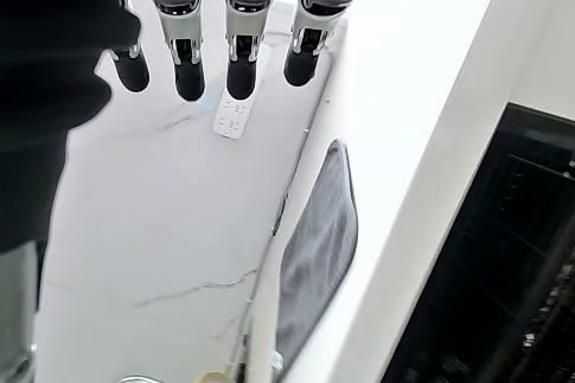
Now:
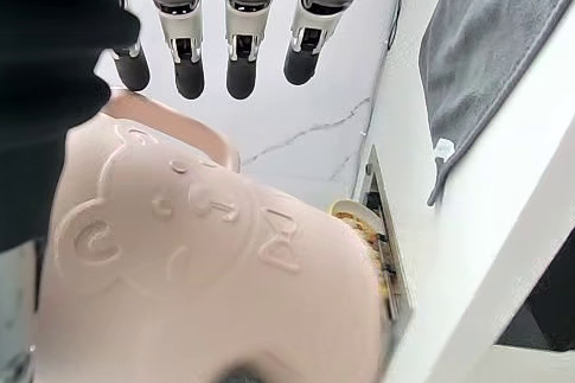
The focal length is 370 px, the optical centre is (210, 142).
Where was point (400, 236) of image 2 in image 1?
out of view
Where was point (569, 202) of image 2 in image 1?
out of view
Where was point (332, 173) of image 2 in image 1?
[217, 333]
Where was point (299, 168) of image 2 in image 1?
[188, 322]
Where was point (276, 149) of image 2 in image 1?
[171, 299]
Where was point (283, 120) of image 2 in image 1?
[182, 273]
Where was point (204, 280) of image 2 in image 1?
out of view
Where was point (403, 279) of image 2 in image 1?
out of view
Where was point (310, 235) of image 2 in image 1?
out of view
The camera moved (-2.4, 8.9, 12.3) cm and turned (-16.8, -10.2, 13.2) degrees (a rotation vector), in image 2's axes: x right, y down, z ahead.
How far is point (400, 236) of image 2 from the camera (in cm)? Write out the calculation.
Match in image 1: out of view, so can't triangulate
Depth by eye ≈ 53.1 cm
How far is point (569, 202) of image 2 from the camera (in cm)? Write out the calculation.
Match in image 1: out of view, so can't triangulate
Depth by eye ≈ 24.5 cm
